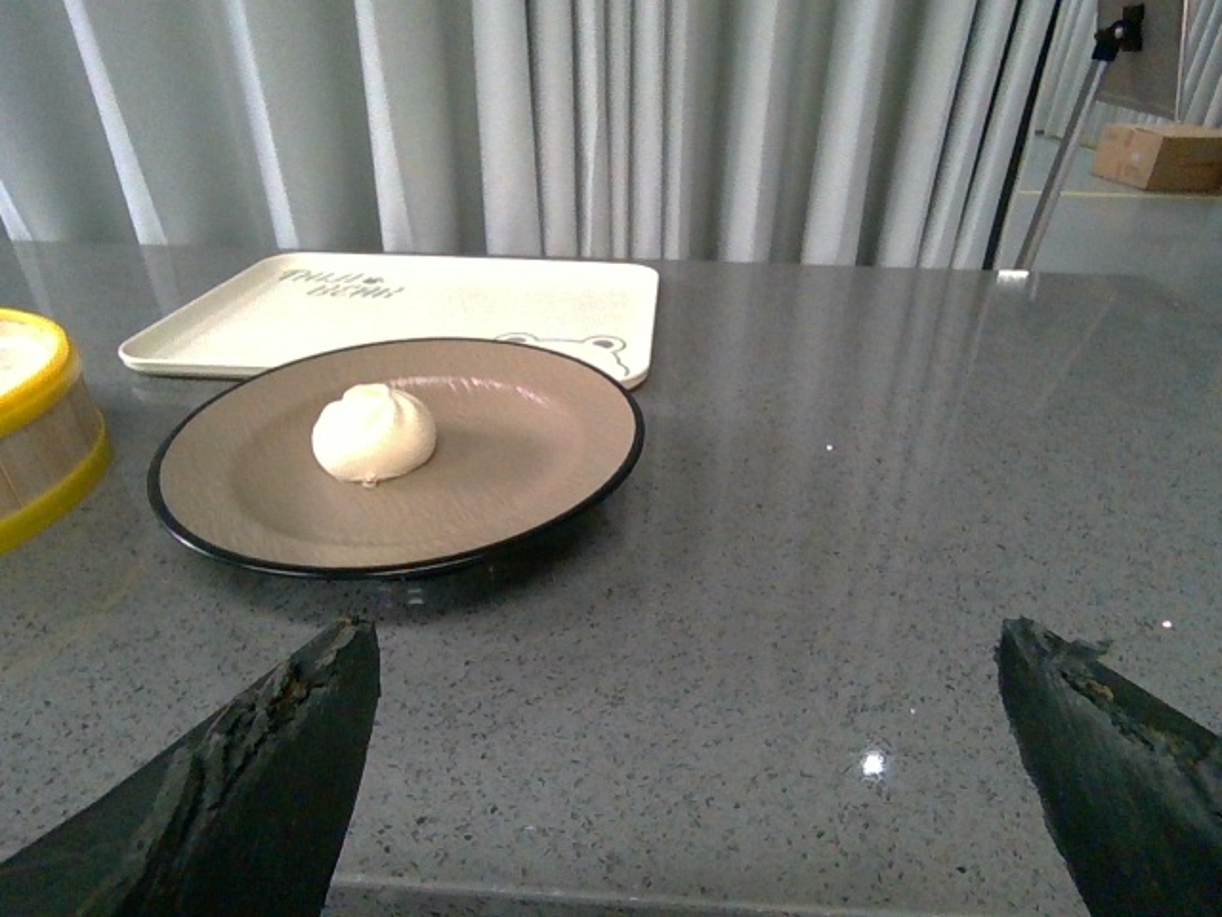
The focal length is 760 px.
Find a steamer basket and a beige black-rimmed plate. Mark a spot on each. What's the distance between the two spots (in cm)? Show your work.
Steamer basket: at (52, 428), depth ≈ 37.6 cm
Beige black-rimmed plate: at (541, 434), depth ≈ 40.4 cm
Gap in the image plane ≈ 24.2 cm
Depth gap = 40.4 − 37.6 = 2.8 cm
Distance = √(gap in the image plane² + depth gap²) = √(24.2² + 2.8²) = 24.4 cm
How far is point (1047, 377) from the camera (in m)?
0.54
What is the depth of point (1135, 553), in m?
0.36
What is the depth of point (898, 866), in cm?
22.7
